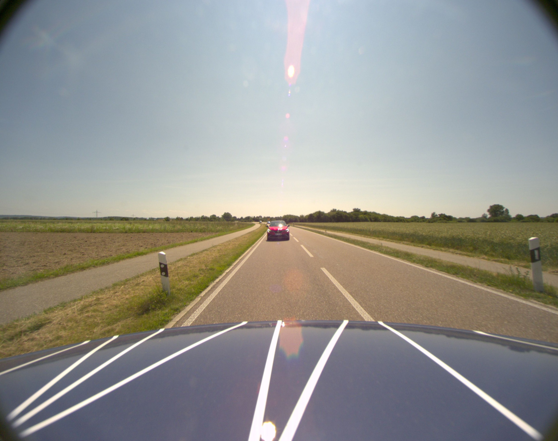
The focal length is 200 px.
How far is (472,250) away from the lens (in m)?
11.7

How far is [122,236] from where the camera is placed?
86.4ft

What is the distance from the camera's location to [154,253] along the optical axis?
39.6ft

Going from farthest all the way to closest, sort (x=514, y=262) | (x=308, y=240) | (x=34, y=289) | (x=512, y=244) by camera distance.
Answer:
(x=308, y=240) → (x=512, y=244) → (x=514, y=262) → (x=34, y=289)

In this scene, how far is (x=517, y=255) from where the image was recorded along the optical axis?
9.64 metres

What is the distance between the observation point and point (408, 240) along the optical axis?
17.2 meters

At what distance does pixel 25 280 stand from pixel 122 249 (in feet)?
29.4

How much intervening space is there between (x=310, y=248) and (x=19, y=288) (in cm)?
1106

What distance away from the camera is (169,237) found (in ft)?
81.1

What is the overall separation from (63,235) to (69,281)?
94.6ft

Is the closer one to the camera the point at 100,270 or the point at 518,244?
the point at 100,270

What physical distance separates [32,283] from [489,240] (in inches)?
786

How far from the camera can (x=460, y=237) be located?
12.9m

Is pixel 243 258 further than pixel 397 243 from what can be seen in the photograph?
No

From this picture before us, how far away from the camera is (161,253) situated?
1235cm

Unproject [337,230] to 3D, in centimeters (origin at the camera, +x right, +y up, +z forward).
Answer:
(1078, -154, 3652)

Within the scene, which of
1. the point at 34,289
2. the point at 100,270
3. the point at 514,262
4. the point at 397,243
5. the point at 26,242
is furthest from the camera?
the point at 26,242

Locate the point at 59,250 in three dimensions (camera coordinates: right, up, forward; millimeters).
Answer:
(-15454, -1945, 13698)

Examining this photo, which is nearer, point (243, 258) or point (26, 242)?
point (243, 258)

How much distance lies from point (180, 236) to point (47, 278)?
68.8 feet

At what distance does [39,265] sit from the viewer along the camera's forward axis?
9.62m

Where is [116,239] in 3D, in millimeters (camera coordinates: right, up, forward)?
(-18189, -1888, 21821)

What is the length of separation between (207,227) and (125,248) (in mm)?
22596
